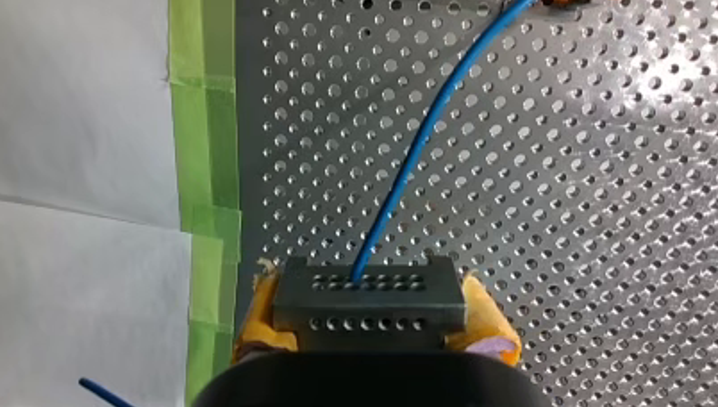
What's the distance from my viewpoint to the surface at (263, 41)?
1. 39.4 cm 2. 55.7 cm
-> 1
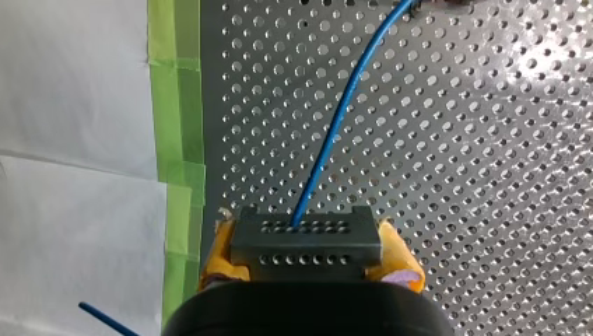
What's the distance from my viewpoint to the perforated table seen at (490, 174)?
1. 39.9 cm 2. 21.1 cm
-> 1
